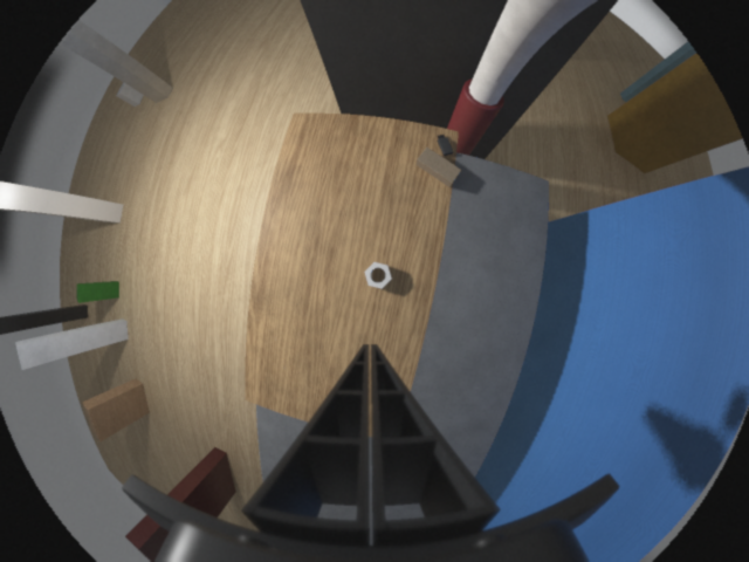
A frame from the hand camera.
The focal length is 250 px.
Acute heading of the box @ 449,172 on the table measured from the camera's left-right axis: 35°
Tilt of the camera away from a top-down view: 5°
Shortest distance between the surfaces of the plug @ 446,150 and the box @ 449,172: 1.6 centimeters
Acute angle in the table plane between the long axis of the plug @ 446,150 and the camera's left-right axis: 73°
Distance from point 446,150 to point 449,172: 5.4 centimeters
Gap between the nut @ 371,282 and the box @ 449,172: 17.6 centimeters
